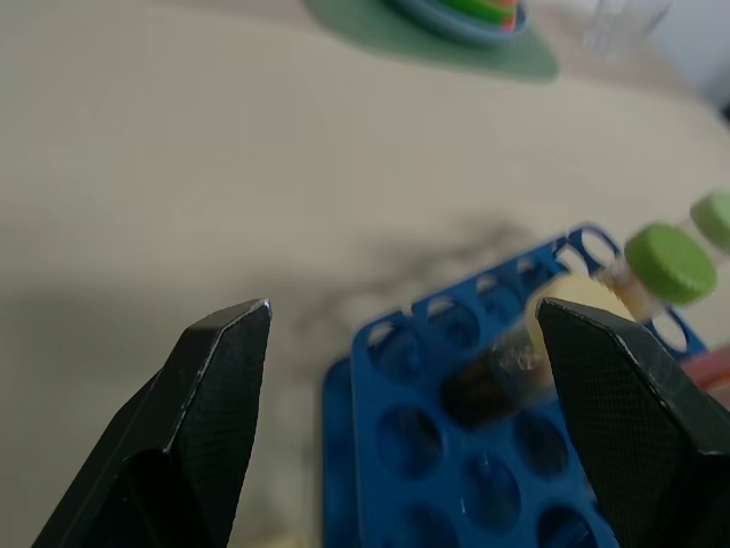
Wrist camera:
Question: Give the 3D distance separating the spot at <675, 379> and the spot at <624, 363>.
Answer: 0.3 inches.

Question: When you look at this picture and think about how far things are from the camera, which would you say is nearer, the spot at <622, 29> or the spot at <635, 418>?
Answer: The spot at <635, 418>.

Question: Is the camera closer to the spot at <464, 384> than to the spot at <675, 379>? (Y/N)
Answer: N.

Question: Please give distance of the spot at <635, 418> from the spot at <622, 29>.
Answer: 28.1 inches.

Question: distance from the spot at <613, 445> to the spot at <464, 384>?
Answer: 4.3 inches.

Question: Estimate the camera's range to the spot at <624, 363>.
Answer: 2.8 inches.

